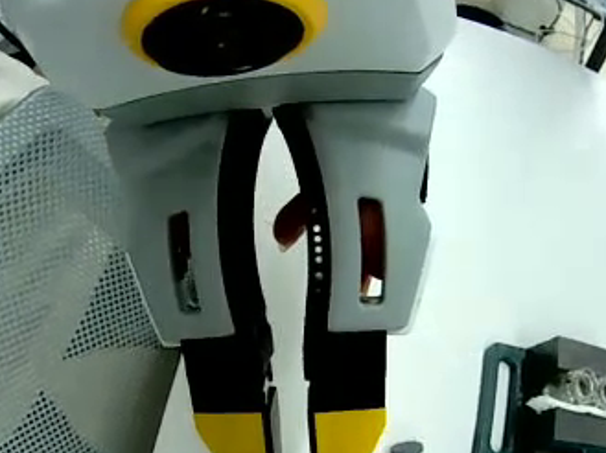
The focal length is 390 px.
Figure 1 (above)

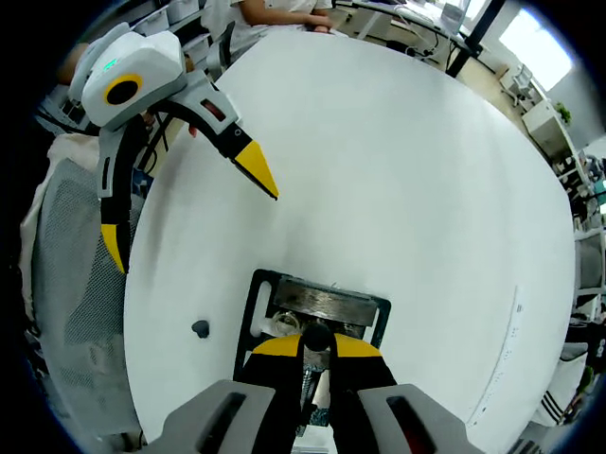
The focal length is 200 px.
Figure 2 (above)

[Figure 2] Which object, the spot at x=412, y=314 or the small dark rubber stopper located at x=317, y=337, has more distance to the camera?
Farther: the spot at x=412, y=314
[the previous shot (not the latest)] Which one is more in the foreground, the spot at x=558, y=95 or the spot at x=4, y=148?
The spot at x=4, y=148, it seems.
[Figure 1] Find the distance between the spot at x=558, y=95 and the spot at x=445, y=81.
~17.7 cm
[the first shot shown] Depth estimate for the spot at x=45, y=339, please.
Approximately 18.5 cm.
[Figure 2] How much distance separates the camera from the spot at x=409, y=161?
Close to 21.8 cm.
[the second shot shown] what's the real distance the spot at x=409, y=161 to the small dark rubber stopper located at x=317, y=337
approx 22.4 cm
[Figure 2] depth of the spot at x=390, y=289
It's about 19.3 cm away.
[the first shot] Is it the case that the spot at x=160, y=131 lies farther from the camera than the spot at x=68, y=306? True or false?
False.
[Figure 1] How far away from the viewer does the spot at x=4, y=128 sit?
Roughly 14.9 cm.
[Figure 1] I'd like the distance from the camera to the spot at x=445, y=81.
About 39.1 cm.
